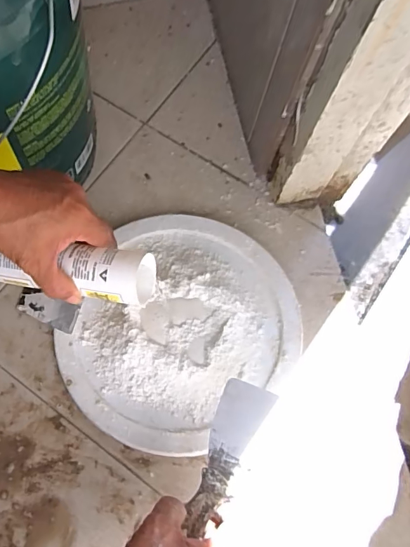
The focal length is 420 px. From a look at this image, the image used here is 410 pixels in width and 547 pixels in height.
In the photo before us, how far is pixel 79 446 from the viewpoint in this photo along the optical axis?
475 millimetres

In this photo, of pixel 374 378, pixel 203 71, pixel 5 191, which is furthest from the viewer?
pixel 203 71

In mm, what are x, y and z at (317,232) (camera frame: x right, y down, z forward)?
(148, -50, 626)

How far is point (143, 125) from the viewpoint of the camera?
658 millimetres

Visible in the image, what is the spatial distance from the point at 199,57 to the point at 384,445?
620mm

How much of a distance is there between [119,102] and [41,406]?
1.536 feet

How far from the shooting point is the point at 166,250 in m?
0.567

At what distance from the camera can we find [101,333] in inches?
19.96

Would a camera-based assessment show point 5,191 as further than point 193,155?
No

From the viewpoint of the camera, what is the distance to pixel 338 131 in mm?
507

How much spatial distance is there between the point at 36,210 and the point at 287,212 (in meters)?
0.391

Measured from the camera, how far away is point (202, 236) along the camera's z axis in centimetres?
58.0

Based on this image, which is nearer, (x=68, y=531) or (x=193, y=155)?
(x=68, y=531)

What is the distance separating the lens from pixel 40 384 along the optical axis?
498 millimetres

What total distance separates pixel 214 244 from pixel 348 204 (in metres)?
0.279

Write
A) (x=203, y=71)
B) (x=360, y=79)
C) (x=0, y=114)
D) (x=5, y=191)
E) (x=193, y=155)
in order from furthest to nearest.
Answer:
(x=203, y=71), (x=193, y=155), (x=360, y=79), (x=0, y=114), (x=5, y=191)

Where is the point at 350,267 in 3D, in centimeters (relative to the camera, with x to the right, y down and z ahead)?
(21.2, -0.4, 69.4)

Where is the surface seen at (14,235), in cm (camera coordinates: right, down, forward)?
(-15.2, -3.0, 32.4)

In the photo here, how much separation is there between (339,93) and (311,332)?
26.9cm

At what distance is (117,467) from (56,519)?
91 millimetres

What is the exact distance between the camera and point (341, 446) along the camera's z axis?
0.527 m

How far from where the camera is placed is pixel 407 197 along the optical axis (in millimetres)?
750
